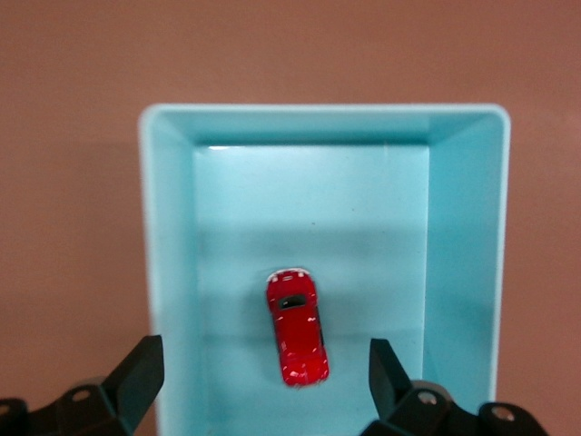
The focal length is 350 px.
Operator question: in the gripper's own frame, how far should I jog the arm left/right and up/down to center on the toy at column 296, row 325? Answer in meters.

It's 0.015 m to the right and 0.044 m down.

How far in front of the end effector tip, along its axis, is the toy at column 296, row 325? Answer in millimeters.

Approximately 126 mm.

